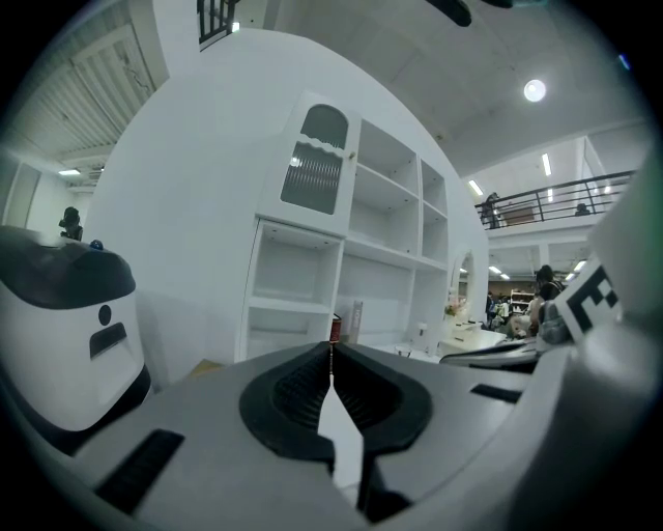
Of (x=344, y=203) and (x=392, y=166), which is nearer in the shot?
(x=344, y=203)

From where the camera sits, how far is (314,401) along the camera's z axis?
7.9cm

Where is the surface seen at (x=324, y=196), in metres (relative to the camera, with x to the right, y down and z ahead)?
(-0.020, -0.233, 0.507)

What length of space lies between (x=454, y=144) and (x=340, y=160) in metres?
5.65

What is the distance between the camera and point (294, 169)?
470mm

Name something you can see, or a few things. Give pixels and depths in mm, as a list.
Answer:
- red book [337, 328]: 543 mm

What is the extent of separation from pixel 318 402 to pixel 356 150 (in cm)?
75.4

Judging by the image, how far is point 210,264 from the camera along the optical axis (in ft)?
1.94

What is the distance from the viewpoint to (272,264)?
0.68 m

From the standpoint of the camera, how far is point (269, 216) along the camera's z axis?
43.5 centimetres

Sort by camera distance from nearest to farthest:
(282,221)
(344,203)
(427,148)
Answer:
1. (282,221)
2. (344,203)
3. (427,148)

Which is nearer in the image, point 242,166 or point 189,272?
point 189,272

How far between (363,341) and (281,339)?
0.46m

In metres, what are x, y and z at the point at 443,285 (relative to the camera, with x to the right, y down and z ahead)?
(0.673, 0.123, 0.810)

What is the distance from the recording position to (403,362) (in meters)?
0.07

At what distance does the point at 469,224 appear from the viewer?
149.8cm

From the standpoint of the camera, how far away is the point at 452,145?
336.4cm

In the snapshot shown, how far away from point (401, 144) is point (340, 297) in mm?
924
